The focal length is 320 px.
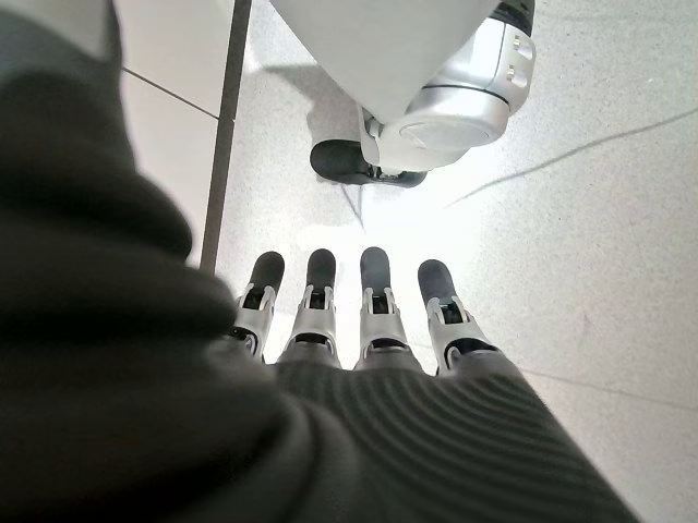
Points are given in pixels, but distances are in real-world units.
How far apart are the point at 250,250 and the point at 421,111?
0.417m

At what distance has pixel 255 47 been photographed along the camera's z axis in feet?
1.702

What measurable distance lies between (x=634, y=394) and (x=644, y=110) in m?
0.428

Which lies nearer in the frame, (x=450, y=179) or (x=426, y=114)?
(x=426, y=114)

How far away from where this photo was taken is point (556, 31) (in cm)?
45.9

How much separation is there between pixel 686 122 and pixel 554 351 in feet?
1.254

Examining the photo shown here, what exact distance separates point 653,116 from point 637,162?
0.228 ft

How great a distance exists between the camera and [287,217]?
556 millimetres

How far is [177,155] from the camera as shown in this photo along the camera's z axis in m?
0.400

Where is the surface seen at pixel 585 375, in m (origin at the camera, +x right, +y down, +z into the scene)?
(0.416, 0.175, 0.506)

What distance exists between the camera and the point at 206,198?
47.3 centimetres

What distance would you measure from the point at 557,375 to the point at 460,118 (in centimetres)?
49.8

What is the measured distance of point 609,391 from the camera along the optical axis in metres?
0.502

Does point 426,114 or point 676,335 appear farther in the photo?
point 676,335

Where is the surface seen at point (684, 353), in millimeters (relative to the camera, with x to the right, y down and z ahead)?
(552, 137, 476)

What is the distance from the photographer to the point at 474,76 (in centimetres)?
19.6

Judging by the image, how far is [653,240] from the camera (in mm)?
470

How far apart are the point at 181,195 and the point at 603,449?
75.4cm

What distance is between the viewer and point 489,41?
0.188 m

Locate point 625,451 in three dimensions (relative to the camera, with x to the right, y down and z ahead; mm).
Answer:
(490, 302, 507)

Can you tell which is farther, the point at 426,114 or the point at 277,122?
the point at 277,122
